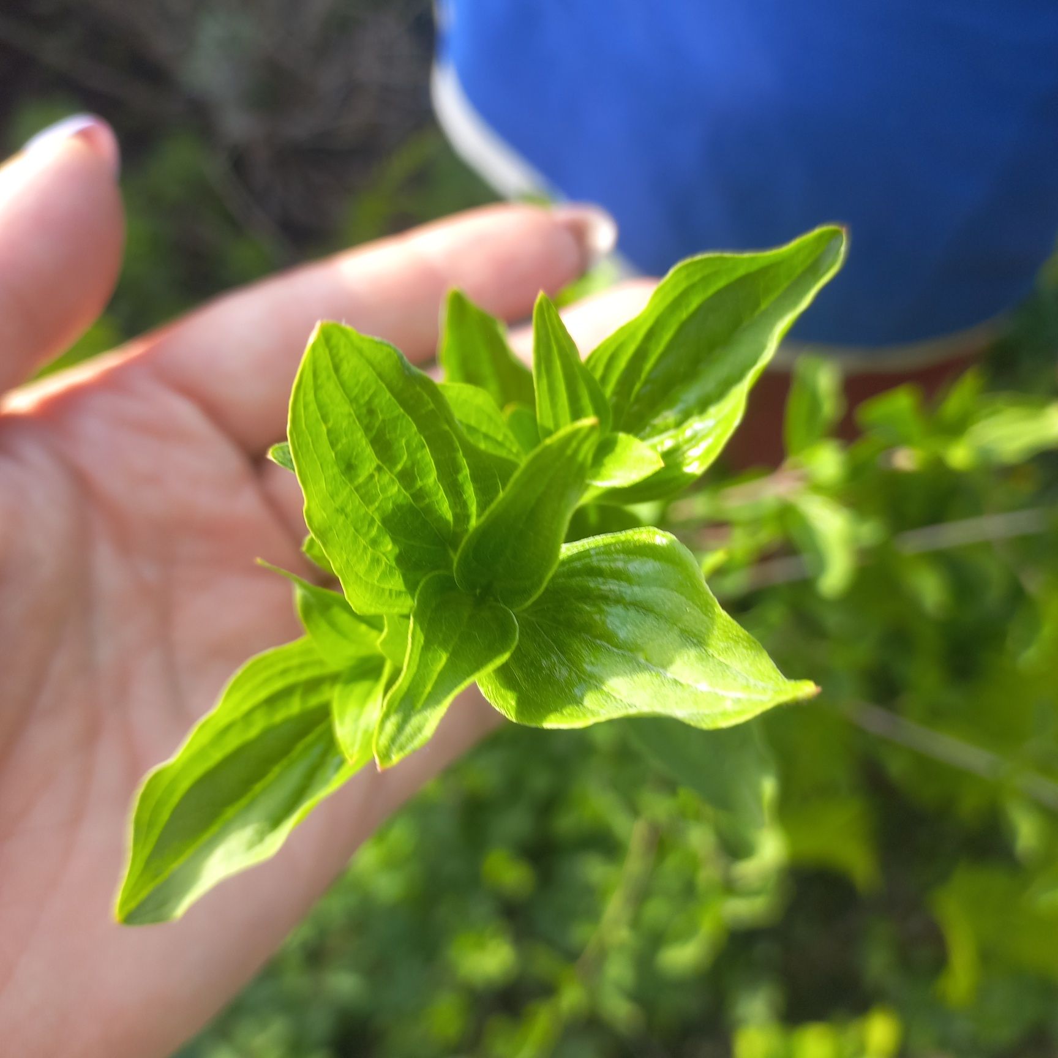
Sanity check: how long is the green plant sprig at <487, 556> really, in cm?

11.4 centimeters.

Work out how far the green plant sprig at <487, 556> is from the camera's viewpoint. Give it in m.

0.144 meters.

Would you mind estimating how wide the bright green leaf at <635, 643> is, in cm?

2.0 centimeters.

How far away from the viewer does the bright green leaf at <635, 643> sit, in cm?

14.0 centimeters.

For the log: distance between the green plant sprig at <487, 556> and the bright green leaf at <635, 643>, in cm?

2.0 centimeters.

